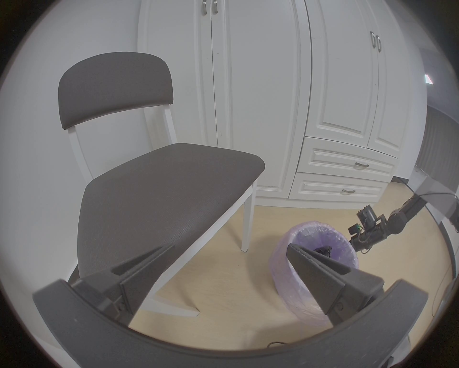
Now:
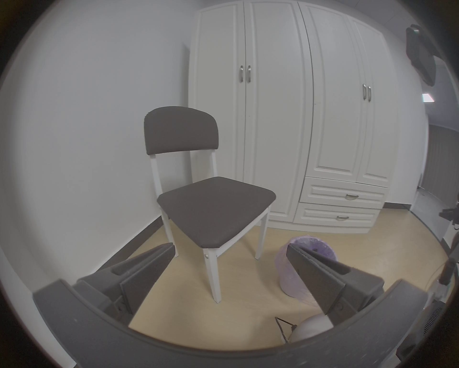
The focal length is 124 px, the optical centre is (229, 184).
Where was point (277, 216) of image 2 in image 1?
[268, 192]
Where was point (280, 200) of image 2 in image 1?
[271, 170]
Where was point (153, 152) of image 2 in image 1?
[71, 124]
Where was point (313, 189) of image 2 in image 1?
[315, 154]
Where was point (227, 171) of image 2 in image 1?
[195, 136]
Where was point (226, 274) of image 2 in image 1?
[205, 276]
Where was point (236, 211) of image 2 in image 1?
[172, 206]
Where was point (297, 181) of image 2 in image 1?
[293, 143]
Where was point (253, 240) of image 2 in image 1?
[238, 225]
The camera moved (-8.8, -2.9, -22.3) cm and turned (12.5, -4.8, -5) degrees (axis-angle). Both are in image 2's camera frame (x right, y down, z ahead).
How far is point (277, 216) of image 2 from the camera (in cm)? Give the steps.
Match in image 1: (268, 192)
Lens distortion: small
With the camera's turn undone = (268, 192) rotated by (-12.5, 4.8, 5) degrees = (280, 225)
Parallax in y = 225 - 216 = 9 px, too small to triangulate
Depth by eye ≈ 86.5 cm
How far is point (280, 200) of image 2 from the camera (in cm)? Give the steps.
Match in image 1: (271, 170)
Lens distortion: small
With the camera's turn undone = (271, 170) rotated by (-12.5, 4.8, 5) degrees = (283, 201)
Parallax in x = 283 - 280 = 3 px, too small to triangulate
Depth by eye ≈ 81.5 cm
